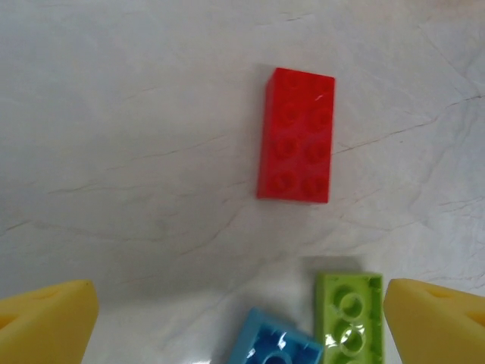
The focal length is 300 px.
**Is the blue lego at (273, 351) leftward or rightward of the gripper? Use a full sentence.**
From the hand's current position, the blue lego at (273, 351) is to the right.

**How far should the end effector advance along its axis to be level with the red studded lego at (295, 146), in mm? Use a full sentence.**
In the pointing direction, the distance still to close between the jaws and the red studded lego at (295, 146) is 66 millimetres.

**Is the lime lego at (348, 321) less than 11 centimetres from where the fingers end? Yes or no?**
Yes.

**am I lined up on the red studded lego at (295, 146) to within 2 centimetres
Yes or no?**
No.

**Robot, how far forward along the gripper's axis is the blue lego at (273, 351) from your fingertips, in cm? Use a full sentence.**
Depth-wise, along the approach, the blue lego at (273, 351) lies in front of the fingers by 1.3 centimetres.

